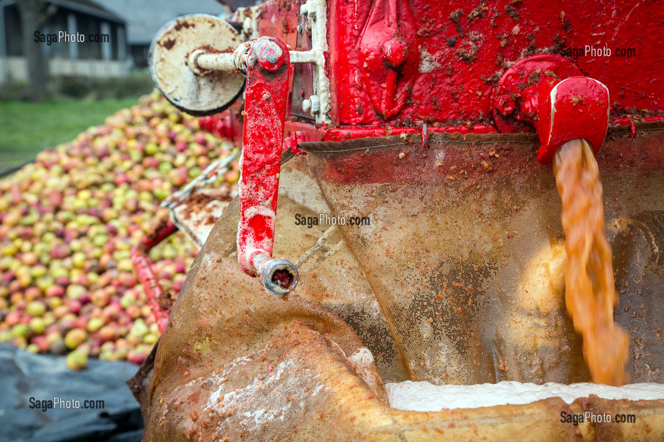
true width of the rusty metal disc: 14 centimetres.
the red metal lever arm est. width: 4 centimetres.
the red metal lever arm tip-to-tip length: 27 centimetres.
